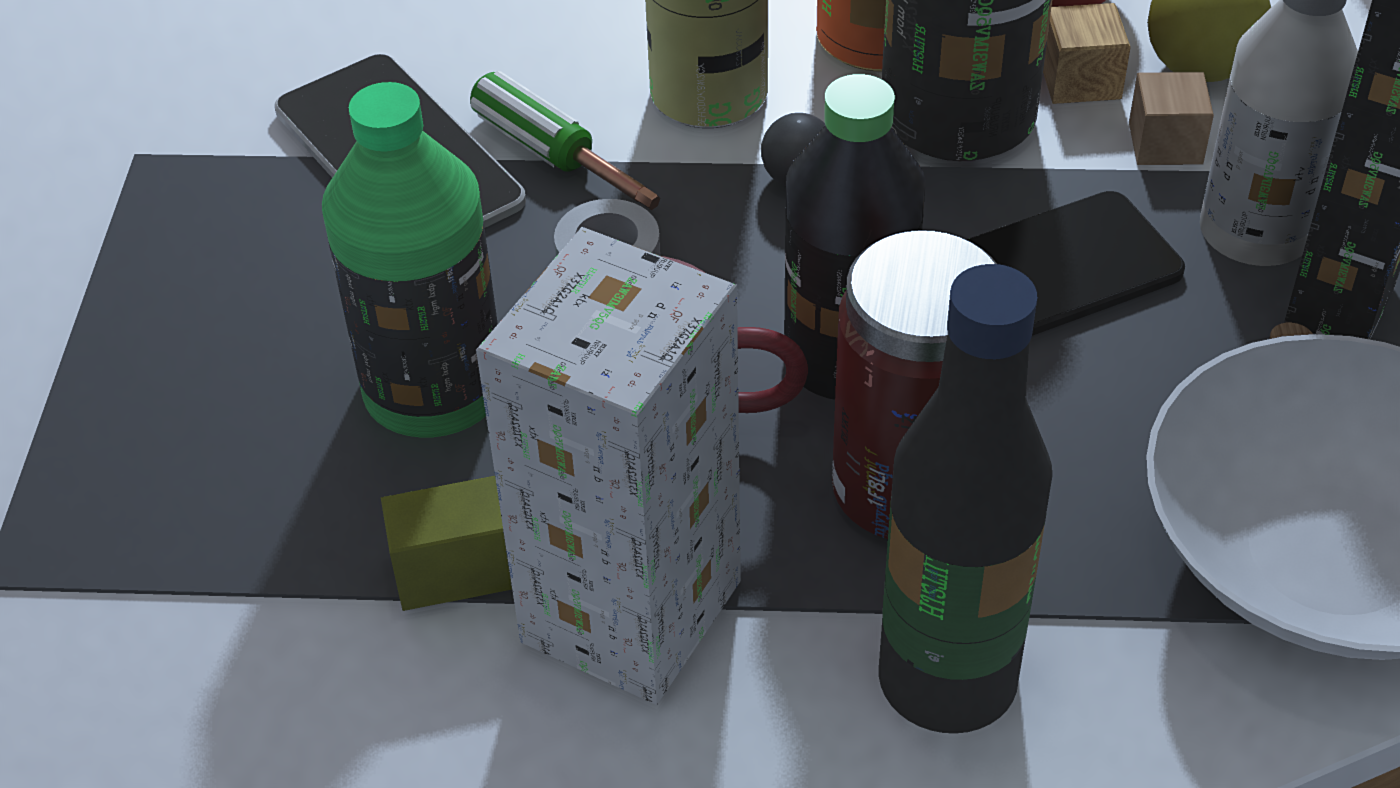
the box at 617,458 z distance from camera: 75.1 cm
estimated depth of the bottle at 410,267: 88.6 cm
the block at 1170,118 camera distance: 106.7 cm
